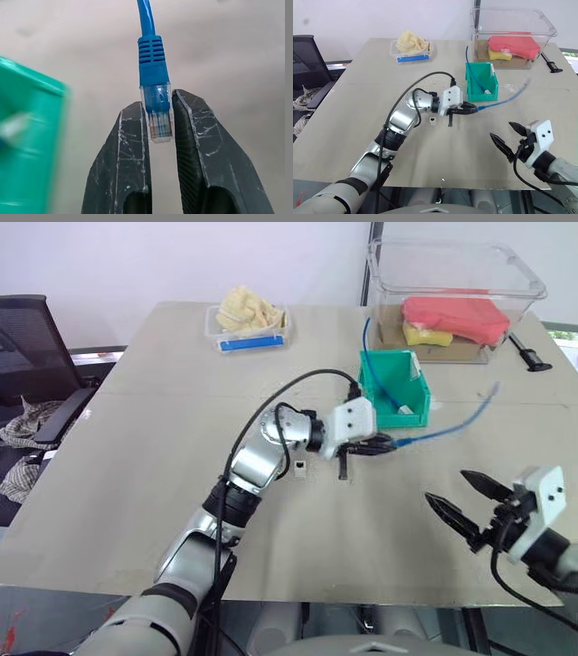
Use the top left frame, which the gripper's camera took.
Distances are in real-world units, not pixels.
Tell me the distance between the spot at (94,167) and the spot at (3,132). A rough figure will do. 194 mm
Tell me if the spot at (271,50) is farther away than the spot at (135,161). yep
In three-dimensional space, how far apart are the spot at (44,135) and the spot at (210,127)? A rough figure will do. 146 mm
nearer the camera? the spot at (210,127) or the spot at (3,132) the spot at (210,127)
Ranking the spot at (175,124) and the spot at (94,167) by distance from the camera, which comes out farther? the spot at (175,124)
Is the spot at (44,135) more distant from the camera than 400 mm? nope
Taking depth into account, what's the distance between the spot at (271,50) and the spot at (175,124)? A rough figure will do. 198 mm
